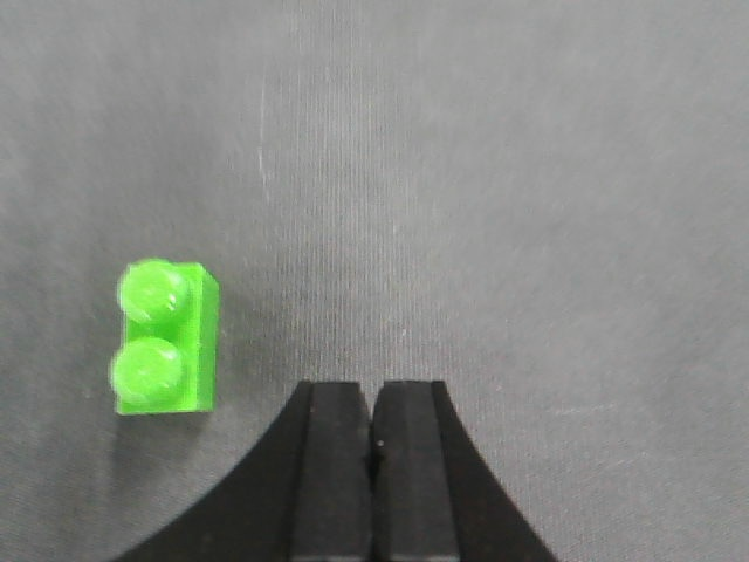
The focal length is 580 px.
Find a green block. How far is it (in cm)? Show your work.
Location: (162, 371)
Endpoints: (160, 412), (168, 262)
Size in the image = √((168 - 160)² + (412 - 262)²) = 150 px
Physical size ≈ 6.1 cm
Distance = focal length × physical size / size in the image = 580 × 6.1 / 150 = 23.6 cm
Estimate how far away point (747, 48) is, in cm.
33.4
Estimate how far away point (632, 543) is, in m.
0.26
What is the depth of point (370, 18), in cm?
32.6
